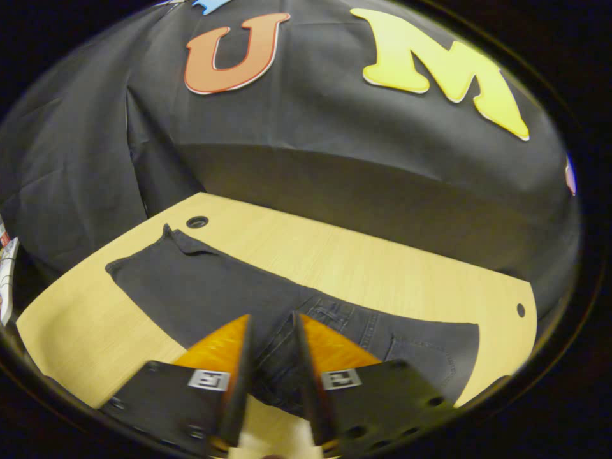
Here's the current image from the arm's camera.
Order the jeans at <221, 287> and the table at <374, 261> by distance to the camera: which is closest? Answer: The jeans
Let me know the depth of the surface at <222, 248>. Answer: Around 356 mm
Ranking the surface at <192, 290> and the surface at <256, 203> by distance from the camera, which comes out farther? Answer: The surface at <256, 203>
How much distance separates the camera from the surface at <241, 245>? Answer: Around 372 mm
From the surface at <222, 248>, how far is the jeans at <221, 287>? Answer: Around 114 mm
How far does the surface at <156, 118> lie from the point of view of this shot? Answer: Around 351 mm
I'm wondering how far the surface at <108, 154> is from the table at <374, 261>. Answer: Around 749 mm
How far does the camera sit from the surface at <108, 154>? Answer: Around 335 mm
